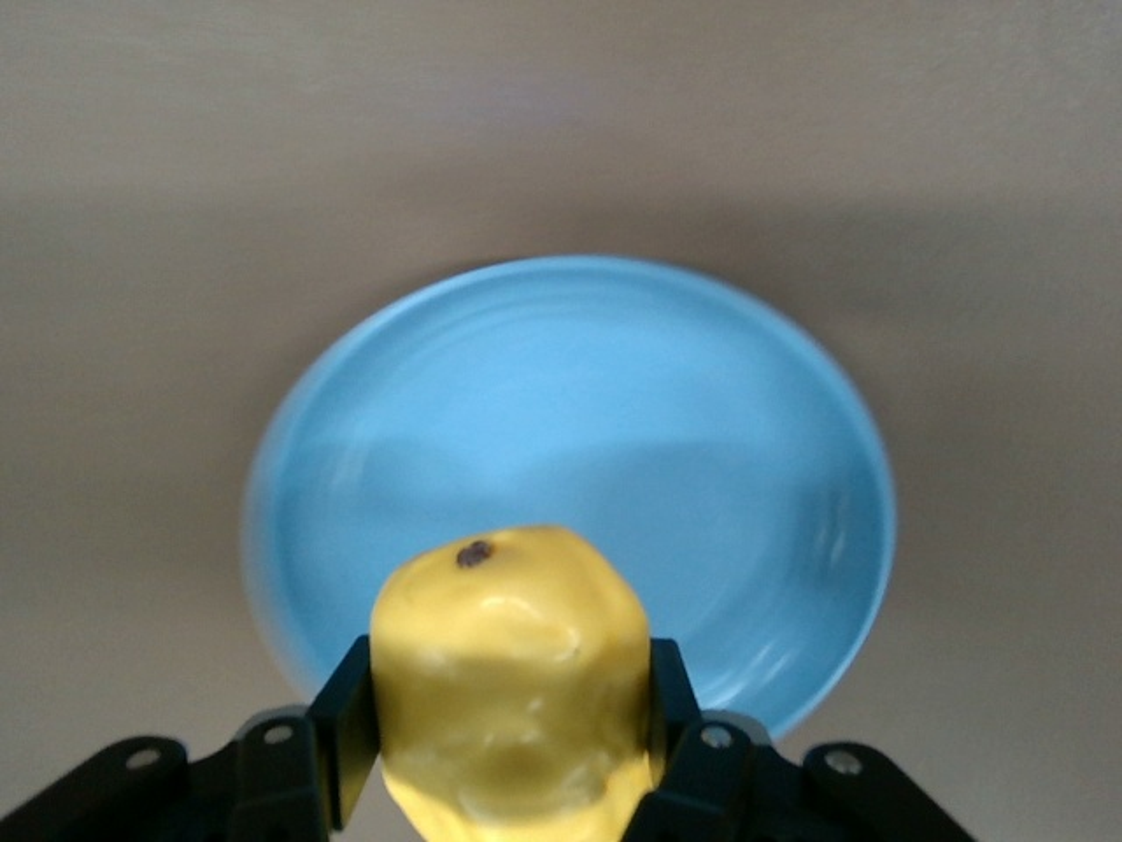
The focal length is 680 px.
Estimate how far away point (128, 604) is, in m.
0.249
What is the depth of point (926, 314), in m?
0.209
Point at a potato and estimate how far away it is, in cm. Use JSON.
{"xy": [511, 674], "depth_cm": 12.5}
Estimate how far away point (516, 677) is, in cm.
12.5
